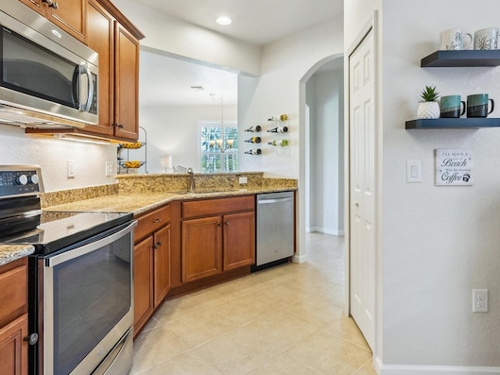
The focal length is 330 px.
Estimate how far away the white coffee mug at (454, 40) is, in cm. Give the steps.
Opposite edges: (439, 39), (473, 39)
Real size ≈ 16.6 cm
Size in the image = 473 − 439 = 34 px
Distance = focal length × real size ÷ size in the image = 330 × 16.6 ÷ 34 = 161.1 cm
